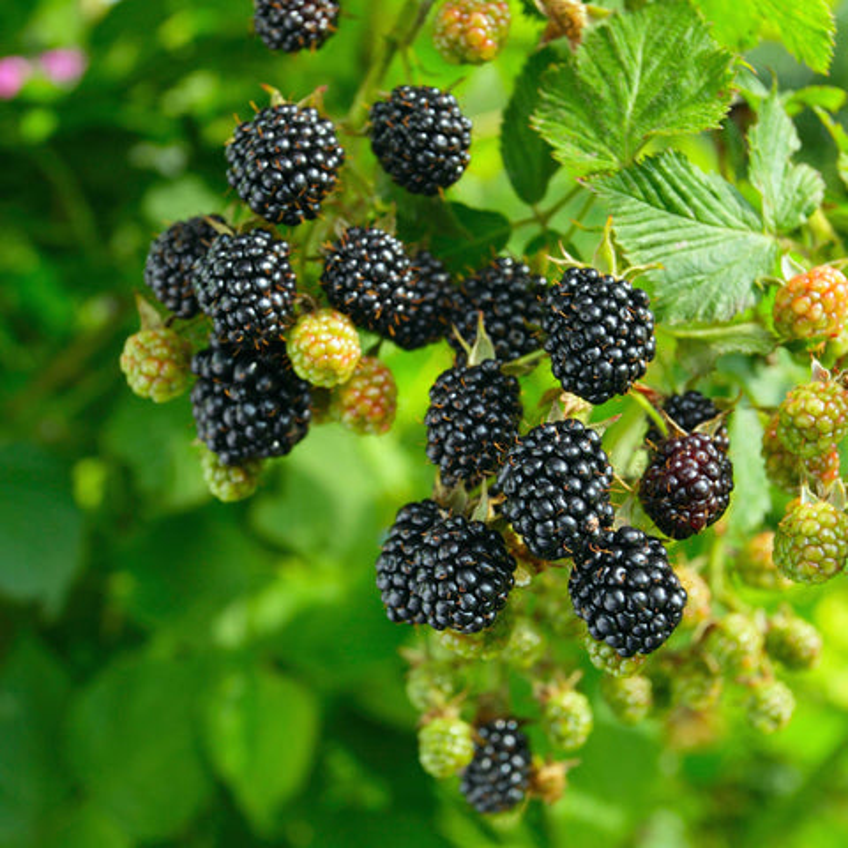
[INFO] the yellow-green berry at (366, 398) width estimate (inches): 0.5
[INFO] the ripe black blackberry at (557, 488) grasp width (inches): 0.7
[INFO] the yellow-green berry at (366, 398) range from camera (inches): 10.3
